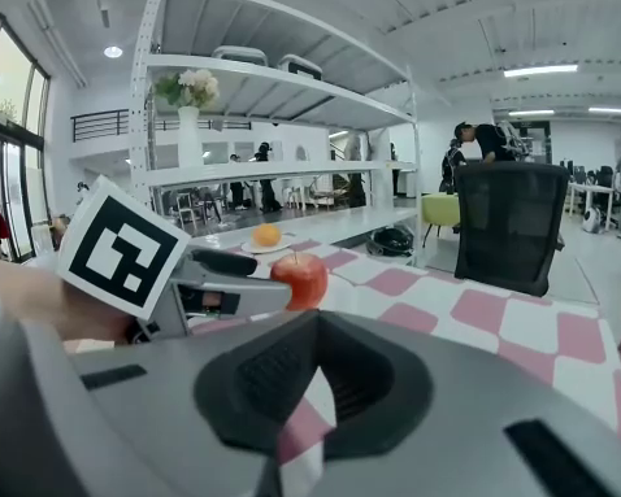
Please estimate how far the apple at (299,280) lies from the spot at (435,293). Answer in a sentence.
distance from the apple at (299,280) to the spot at (435,293) is roughly 0.197 metres
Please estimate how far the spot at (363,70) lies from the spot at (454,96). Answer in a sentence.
distance from the spot at (363,70) to the spot at (454,96) is roughly 3.973 metres
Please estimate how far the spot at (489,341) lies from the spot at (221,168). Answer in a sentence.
distance from the spot at (489,341) to the spot at (221,168) is roughly 0.798 metres
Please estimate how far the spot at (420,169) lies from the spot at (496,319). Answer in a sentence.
distance from the spot at (420,169) to the spot at (496,319) is roughly 1.714 metres
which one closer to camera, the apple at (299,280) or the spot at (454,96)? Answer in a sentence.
In this photo, of the apple at (299,280) and the spot at (454,96), the one closer to the camera is the apple at (299,280).
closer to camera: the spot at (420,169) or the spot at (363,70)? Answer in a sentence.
In the depth comparison of the spot at (420,169) and the spot at (363,70), the closer one is the spot at (363,70).
